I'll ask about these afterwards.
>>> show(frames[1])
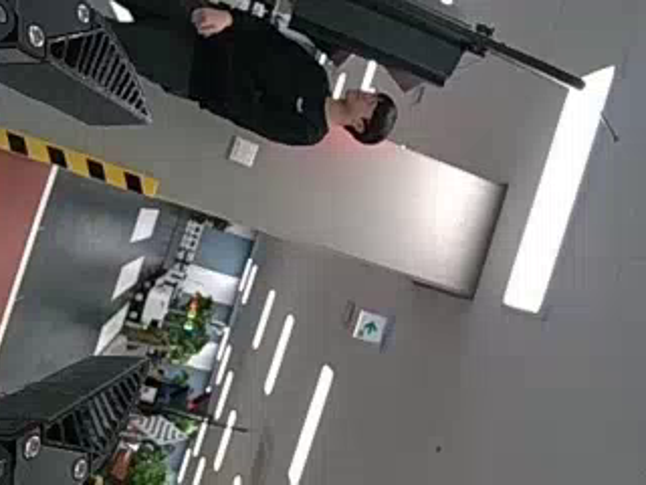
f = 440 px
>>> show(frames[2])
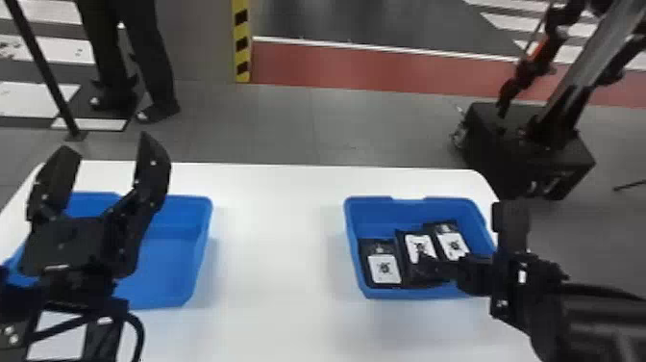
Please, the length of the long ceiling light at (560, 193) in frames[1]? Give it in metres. 1.23
